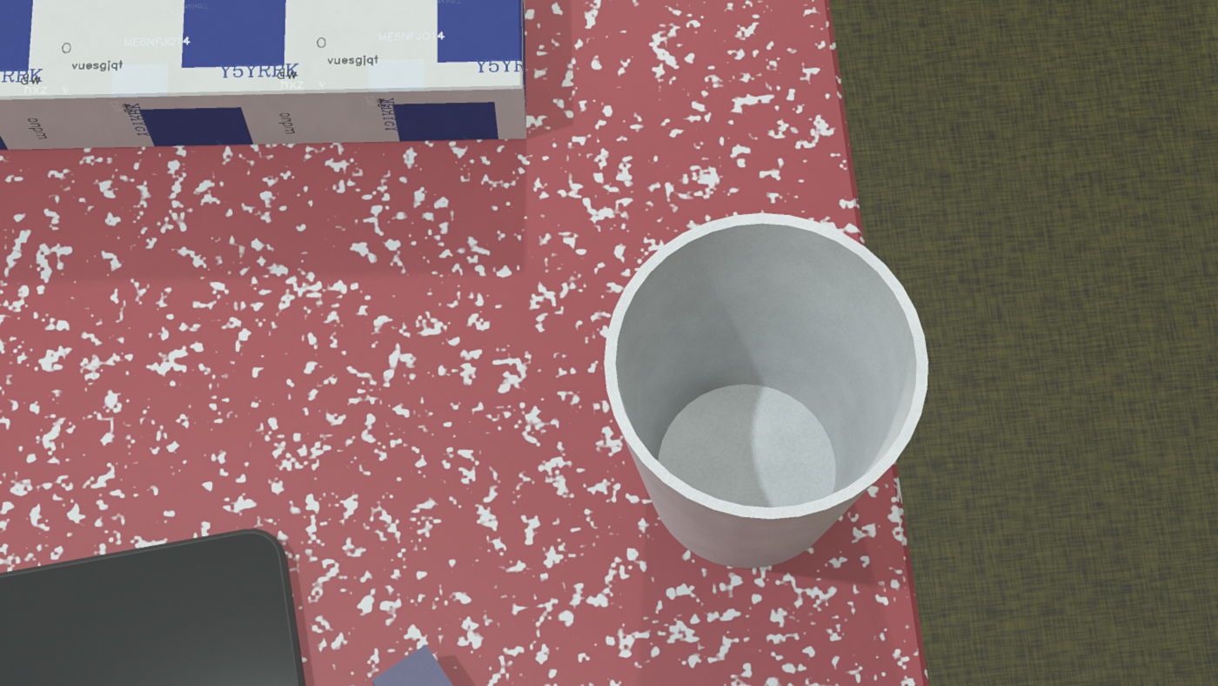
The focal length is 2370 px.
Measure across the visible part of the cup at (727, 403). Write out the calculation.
Physical size ≈ 8.8 cm
Edges: (645, 486), (875, 256)
Size in the image = sqrt((875 - 645)^2 + (486 - 256)^2) = 325 px
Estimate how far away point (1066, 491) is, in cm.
168.4
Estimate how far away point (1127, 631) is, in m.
1.65
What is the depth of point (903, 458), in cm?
169.2
